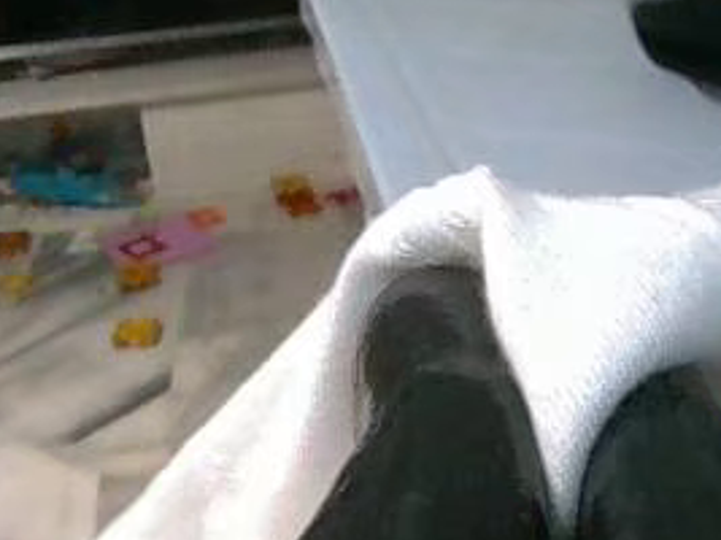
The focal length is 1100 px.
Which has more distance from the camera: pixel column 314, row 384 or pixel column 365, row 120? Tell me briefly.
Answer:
Pixel column 365, row 120 sits farther back.
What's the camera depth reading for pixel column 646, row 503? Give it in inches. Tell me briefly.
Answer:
Depth: 2.5in.
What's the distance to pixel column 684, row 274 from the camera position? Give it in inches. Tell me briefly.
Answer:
Maybe 3.1in.
